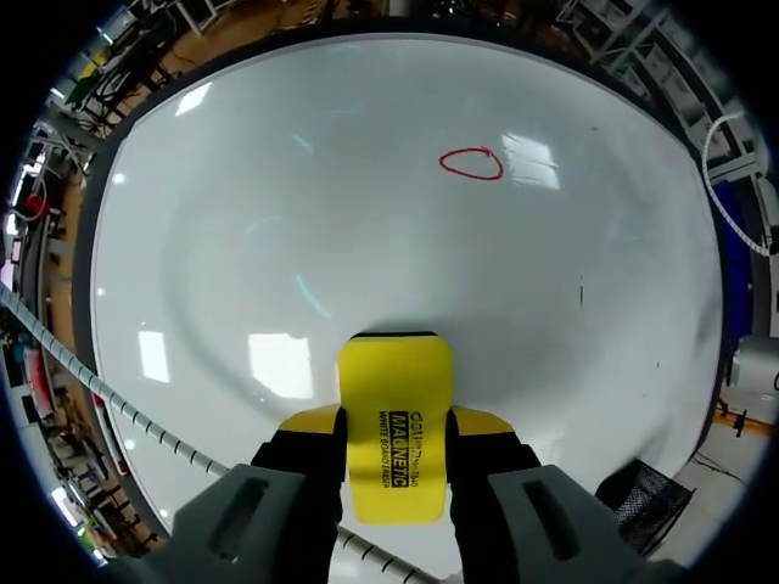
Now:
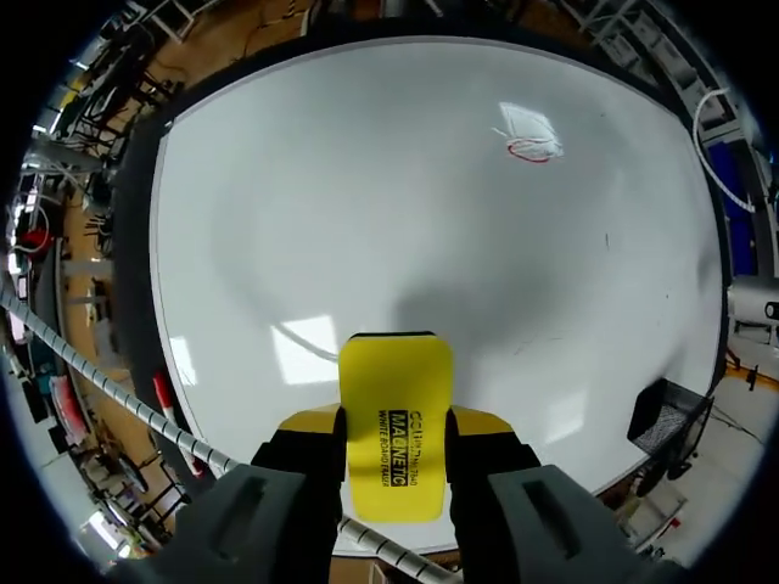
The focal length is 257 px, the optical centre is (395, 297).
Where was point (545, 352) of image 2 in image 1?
hidden
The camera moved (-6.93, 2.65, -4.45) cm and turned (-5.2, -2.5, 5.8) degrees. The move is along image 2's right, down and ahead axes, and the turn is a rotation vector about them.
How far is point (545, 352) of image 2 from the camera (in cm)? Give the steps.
Match in image 1: hidden, so can't triangulate
Estimated depth ≈ 18.0 cm
